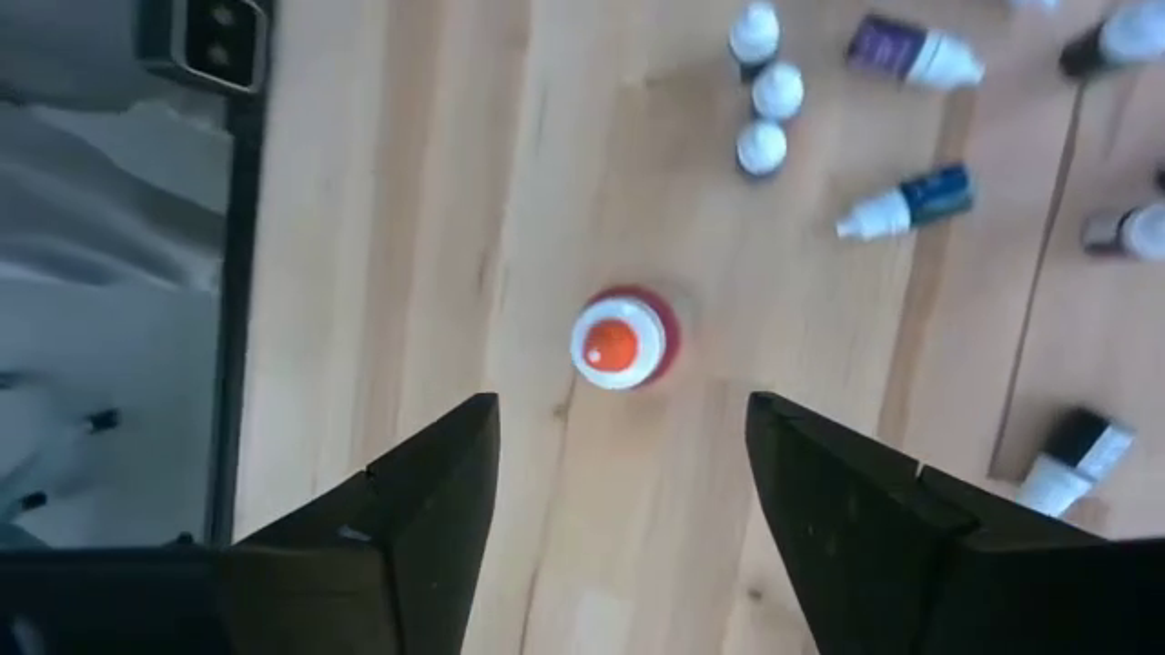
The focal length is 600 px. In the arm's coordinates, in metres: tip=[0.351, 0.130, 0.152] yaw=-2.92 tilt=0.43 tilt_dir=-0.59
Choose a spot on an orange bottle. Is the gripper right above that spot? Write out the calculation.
Orange bottle: pixel (621, 341)
Going straight down, the gripper lands at: (712, 349)
Offset right in the image ≈ -0.017 m
Offset up in the image ≈ 0.011 m
Image right, in the arm's axes = (cos(yaw), sin(yaw)) = (cos(-2.92), sin(-2.92)) = (-0.976, -0.220)
Image up, in the arm's axes = (-sin(yaw), cos(yaw)) = (0.220, -0.976)
Move = offset right * image right + offset up * image up = -0.017 * (-0.976, -0.220) + 0.011 * (0.220, -0.976) = (0.019, -0.007) m
Goal = tip + move = (0.351, 0.130) + (0.019, -0.007) = (0.370, 0.123) m
Length of the move = sqrt(0.019^2 + (-0.007)^2) = 0.02025 m
Lined up (within 0.02 m)? 0.02025 >= 0.02, so no
